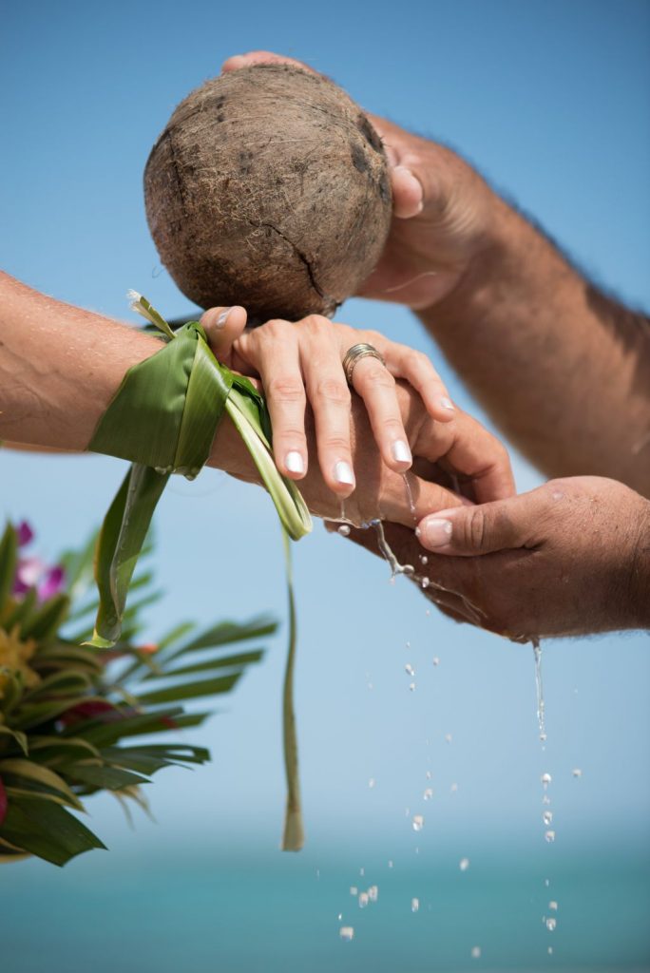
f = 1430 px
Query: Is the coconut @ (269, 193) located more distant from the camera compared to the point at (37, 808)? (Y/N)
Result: N
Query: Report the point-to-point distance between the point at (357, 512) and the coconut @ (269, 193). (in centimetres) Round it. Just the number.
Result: 16
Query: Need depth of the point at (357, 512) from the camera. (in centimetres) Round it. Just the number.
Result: 71
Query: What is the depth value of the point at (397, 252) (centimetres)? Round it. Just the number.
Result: 93
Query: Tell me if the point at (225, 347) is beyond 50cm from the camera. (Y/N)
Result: Y
